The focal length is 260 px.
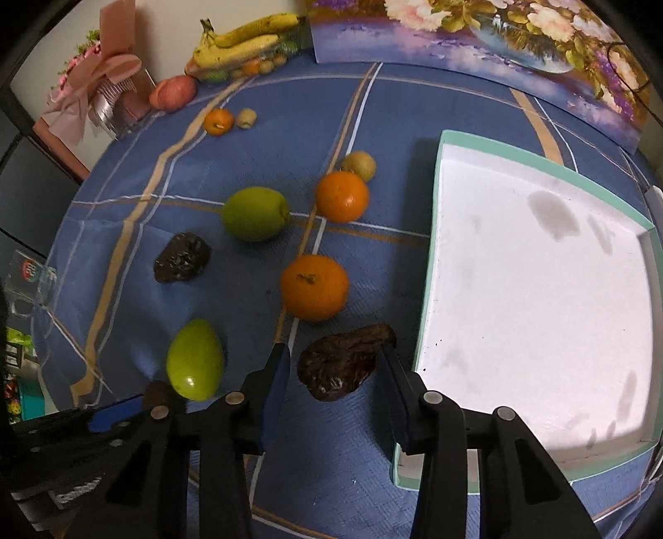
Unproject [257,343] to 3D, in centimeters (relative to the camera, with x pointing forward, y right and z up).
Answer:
(15.6, -4.7, -3.8)

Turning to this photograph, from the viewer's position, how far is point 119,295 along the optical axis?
19.5 centimetres

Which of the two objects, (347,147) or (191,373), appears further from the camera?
(347,147)

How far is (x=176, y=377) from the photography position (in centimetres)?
12.5

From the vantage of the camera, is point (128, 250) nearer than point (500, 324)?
No

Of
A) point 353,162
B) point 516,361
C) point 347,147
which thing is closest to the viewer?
point 516,361

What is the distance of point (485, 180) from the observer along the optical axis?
16.4 centimetres

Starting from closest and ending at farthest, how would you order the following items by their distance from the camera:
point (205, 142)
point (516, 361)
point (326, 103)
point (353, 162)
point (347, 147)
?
point (516, 361), point (353, 162), point (347, 147), point (326, 103), point (205, 142)

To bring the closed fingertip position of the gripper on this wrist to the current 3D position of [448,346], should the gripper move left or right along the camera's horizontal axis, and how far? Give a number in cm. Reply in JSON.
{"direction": "right", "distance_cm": 6.8}

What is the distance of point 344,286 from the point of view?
138 millimetres

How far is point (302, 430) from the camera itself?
133 mm

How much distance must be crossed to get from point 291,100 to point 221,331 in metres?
0.264

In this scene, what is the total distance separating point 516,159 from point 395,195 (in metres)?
0.112

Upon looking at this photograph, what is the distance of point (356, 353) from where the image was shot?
122 mm

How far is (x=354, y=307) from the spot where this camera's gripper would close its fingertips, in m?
0.036

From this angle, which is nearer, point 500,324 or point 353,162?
point 500,324

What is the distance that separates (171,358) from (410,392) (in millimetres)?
136

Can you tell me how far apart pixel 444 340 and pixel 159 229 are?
0.865 ft

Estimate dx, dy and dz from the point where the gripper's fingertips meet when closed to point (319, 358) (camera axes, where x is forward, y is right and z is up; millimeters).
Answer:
(-7, -7, 0)

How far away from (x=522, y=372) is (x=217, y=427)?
0.534 feet

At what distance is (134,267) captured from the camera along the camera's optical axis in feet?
0.660

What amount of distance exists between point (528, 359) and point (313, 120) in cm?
27.4

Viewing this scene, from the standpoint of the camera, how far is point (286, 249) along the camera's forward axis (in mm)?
174

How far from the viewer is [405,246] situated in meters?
0.160

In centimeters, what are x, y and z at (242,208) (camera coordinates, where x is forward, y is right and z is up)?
(15.5, -5.8, 5.0)

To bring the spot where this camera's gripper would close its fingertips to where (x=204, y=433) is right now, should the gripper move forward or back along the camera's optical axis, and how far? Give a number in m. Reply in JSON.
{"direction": "back", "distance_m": 0.071}

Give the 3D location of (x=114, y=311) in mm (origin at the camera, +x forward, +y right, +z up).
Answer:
(190, -223, -27)
